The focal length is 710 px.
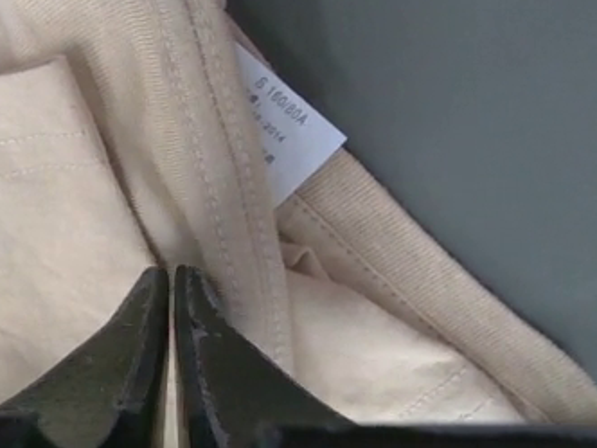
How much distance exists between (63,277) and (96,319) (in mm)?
12

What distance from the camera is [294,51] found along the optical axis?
144 millimetres

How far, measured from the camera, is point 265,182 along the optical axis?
134 mm

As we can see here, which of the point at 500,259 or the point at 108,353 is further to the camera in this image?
the point at 500,259

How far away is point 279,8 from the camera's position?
0.462ft

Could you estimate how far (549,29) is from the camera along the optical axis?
0.446 ft

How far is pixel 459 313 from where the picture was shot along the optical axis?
0.511 ft

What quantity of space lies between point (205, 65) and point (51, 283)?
0.064m

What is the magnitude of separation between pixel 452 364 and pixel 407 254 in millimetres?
25

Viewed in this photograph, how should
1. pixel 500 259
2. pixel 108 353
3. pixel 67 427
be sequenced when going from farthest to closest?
pixel 500 259 > pixel 108 353 > pixel 67 427

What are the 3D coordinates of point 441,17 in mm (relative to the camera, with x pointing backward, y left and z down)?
(-138, -27, -39)

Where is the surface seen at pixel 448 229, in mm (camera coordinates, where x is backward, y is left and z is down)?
(-153, -30, 1)

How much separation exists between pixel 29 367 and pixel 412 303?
3.53 inches

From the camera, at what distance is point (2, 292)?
0.156 m

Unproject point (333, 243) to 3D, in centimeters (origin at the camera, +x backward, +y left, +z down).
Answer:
(-15.7, -0.7, 0.4)

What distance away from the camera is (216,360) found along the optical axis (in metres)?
0.094

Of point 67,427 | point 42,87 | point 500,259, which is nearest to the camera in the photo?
point 67,427

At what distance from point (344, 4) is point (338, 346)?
0.070 metres

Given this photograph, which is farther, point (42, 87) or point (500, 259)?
point (500, 259)

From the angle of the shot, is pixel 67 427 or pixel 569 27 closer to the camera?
pixel 67 427

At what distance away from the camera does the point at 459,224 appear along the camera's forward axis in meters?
0.152

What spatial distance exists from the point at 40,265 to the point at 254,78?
0.063 meters

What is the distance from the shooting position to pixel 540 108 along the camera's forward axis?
14.1 centimetres
